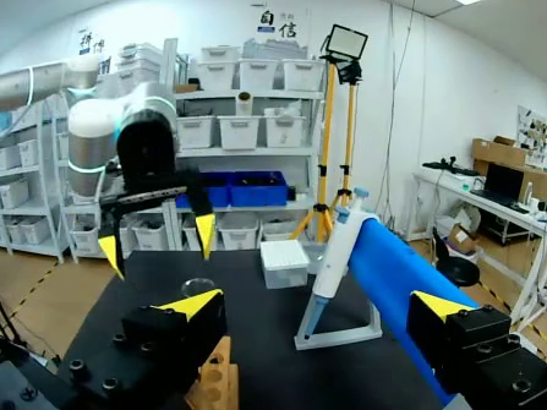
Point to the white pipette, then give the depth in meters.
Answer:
[333,264], 0.301 meters

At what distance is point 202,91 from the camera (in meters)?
1.650

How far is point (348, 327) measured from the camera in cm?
45.6

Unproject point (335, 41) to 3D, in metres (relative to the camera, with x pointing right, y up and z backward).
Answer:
(0.359, 1.061, -1.390)

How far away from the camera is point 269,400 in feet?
1.007

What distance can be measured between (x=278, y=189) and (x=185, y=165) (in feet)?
3.394

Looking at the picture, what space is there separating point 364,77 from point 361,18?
2.175 ft

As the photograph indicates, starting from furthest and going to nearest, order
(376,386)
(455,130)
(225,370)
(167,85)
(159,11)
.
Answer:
(455,130), (159,11), (167,85), (376,386), (225,370)

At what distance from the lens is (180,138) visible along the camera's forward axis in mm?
1785

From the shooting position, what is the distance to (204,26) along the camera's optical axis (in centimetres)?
194.3

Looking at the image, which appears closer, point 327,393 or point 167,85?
point 327,393

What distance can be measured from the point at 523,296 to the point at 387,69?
7.792ft

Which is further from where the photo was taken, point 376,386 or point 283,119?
point 283,119

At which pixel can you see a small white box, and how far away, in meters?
(285, 262), 0.593 meters

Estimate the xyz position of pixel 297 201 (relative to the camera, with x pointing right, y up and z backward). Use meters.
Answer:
(0.192, 0.030, -2.026)

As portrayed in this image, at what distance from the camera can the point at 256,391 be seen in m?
0.326

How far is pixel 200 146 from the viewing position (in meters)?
1.835

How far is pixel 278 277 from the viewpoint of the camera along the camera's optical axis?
0.588 metres

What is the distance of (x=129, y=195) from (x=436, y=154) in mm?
3052
